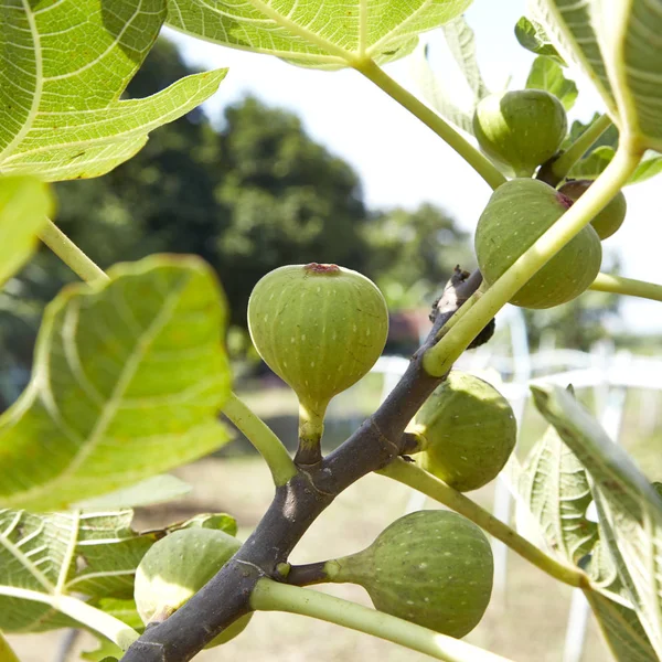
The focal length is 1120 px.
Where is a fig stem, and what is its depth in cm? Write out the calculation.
Pixel: (531, 263)
Opposite edges: (425, 371), (639, 148)
Span in the image = sqrt((639 - 425)^2 + (371 - 148)^2) = 309 px
Real span: about 9.2 cm
Distance = focal length * real span / span in the image = 1120 * 9.2 / 309 = 33.3 cm
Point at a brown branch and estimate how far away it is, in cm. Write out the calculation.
Pixel: (301, 503)
Opposite edges: (162, 659), (480, 278)
Span in the image = sqrt((480 - 162)^2 + (659 - 278)^2) = 496 px
Real span: about 15.6 cm
Distance = focal length * real span / span in the image = 1120 * 15.6 / 496 = 35.2 cm
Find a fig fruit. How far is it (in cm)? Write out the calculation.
Pixel: (317, 331)
Opposite edges: (312, 263), (317, 441)
Span in the image = sqrt((317 - 312)^2 + (441 - 263)^2) = 178 px
Real span: about 5.9 cm
Distance = focal length * real span / span in the image = 1120 * 5.9 / 178 = 37.1 cm
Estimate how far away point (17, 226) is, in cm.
22.8
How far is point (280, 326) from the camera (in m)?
0.369
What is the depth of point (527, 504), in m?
0.480
